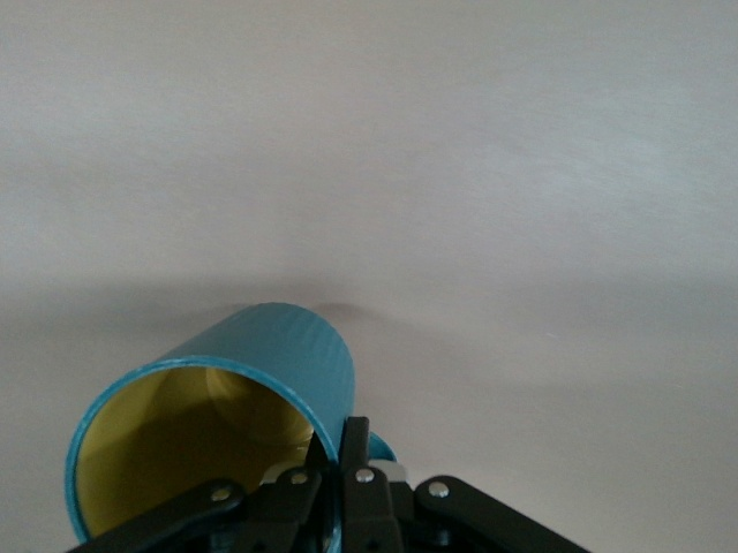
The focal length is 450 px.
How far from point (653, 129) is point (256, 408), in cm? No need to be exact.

26cm

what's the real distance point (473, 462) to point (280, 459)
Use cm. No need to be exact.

12cm

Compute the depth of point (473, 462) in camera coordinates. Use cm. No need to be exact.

26cm

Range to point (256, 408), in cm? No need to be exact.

22cm

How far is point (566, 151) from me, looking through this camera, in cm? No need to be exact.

24cm

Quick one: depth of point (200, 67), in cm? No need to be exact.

24cm

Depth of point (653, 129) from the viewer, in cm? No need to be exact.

24cm

